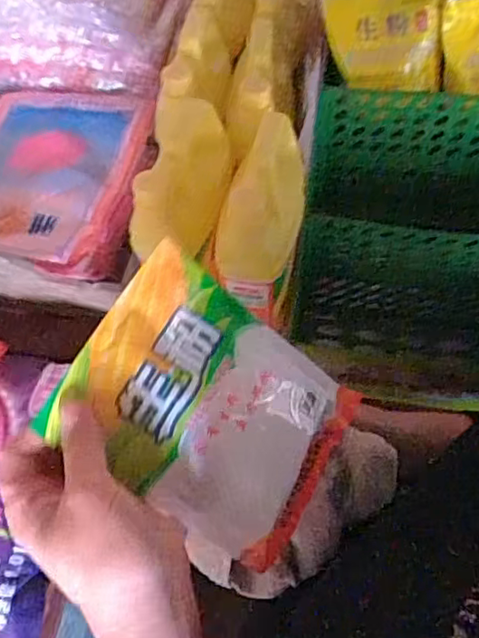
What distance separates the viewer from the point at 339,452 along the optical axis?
1.300 feet

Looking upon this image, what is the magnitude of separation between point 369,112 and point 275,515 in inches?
14.77

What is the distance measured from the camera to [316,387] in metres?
0.400

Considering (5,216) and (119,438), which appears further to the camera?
(5,216)

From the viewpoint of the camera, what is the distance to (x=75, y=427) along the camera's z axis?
324 millimetres

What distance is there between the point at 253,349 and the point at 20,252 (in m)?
0.352

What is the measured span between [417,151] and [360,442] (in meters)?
0.309

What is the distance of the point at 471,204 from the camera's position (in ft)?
1.928

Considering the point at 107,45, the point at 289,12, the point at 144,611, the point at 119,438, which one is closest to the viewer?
the point at 144,611

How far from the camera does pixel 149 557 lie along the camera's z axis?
286 mm

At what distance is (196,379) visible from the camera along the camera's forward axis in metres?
0.361

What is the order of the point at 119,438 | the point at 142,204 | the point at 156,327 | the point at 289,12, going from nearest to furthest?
1. the point at 119,438
2. the point at 156,327
3. the point at 142,204
4. the point at 289,12

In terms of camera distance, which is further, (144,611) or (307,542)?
(307,542)

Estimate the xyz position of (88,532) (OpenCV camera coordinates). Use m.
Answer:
(-0.071, 0.100, 0.283)

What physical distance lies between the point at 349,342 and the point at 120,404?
358mm

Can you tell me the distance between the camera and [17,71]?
31.94 inches

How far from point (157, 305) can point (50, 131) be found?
46.6 cm

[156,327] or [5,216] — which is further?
[5,216]

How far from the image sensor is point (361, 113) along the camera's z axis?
560mm

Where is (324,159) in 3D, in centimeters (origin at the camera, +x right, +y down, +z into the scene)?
(8.4, -15.7, 60.2)

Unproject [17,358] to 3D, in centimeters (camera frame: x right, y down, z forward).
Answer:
(-22.4, 4.1, 61.5)

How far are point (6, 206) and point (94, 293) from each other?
0.517 feet

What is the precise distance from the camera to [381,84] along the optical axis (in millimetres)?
568
